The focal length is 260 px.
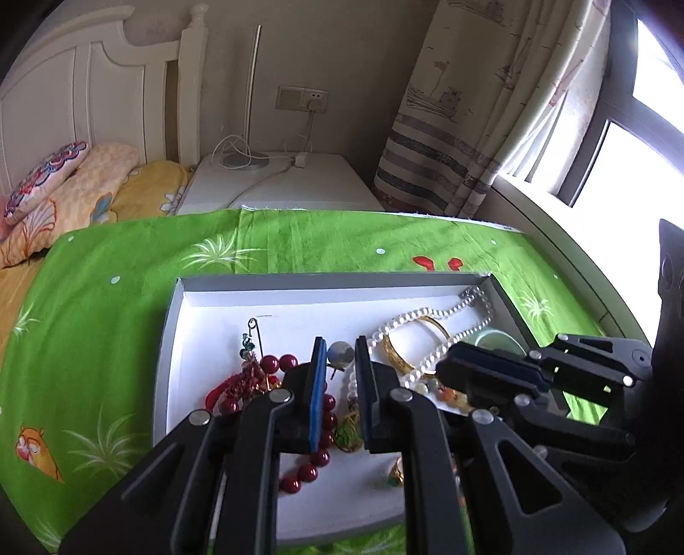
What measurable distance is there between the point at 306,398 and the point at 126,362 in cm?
15.6

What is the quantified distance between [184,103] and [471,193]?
87.2 cm

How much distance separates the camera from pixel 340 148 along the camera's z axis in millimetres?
920

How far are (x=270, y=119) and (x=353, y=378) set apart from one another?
35.34 inches

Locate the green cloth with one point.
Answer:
(107, 306)

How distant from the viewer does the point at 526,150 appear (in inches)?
19.26

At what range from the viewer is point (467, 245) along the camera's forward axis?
1.125 feet

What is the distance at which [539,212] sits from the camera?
1.390ft

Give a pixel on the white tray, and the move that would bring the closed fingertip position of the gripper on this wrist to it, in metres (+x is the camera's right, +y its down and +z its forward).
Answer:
[180, 341], offset (-0.111, 0.007, 0.025)

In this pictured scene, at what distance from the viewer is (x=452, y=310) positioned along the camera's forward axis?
236 millimetres

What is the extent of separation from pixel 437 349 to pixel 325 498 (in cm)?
13.5

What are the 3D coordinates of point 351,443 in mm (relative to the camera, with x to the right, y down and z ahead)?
(6, 95, 134)

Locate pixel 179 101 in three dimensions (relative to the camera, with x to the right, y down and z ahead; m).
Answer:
(-0.510, -0.566, 0.569)

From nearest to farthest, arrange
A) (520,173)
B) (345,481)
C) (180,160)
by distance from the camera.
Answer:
(345,481) < (520,173) < (180,160)

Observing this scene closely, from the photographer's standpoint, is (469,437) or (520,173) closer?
(469,437)

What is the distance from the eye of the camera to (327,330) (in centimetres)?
19.9

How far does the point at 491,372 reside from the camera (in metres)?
0.106

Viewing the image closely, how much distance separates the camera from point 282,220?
0.938ft

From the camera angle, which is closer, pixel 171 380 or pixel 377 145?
pixel 171 380
